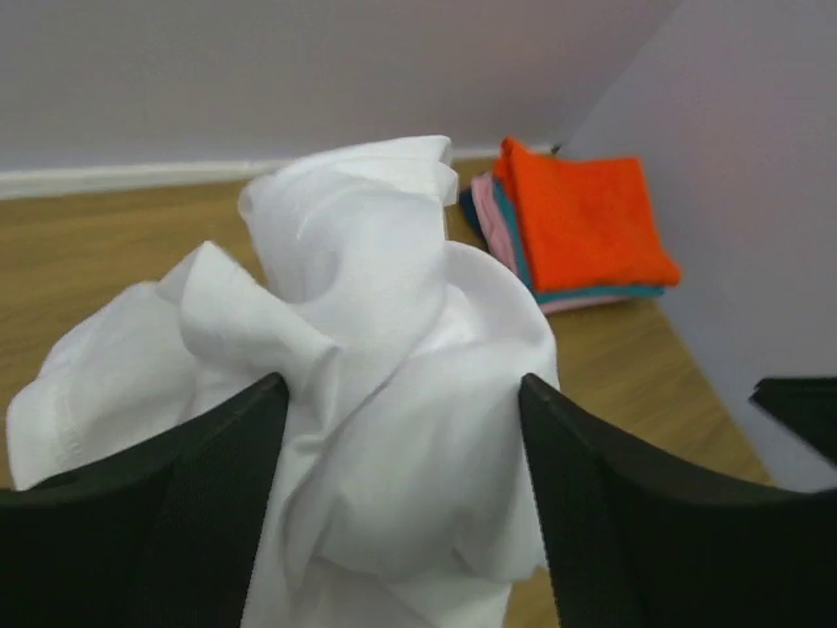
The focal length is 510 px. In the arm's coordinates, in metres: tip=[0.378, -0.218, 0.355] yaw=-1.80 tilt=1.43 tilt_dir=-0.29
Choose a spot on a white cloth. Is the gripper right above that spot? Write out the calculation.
White cloth: at (402, 336)
Spot straight below the gripper: (400, 384)
Error right in the image ≈ -0.005 m
Error up in the image ≈ 0.008 m
Image right, in the arm's axes = (cos(yaw), sin(yaw)) = (cos(-1.80), sin(-1.80)) = (-0.227, -0.974)
Image up, in the arm's axes = (-sin(yaw), cos(yaw)) = (0.974, -0.227)
Move = error right · image right + error up · image up = -0.005 · (-0.227, -0.974) + 0.008 · (0.974, -0.227) = (0.009, 0.003) m
New position = tip + move = (0.378, -0.218) + (0.009, 0.003) = (0.387, -0.215) m
Distance to move = √(0.009² + 0.003²) = 0.009 m
Lined up (within 0.02 m)? 0.009 < 0.02, so yes
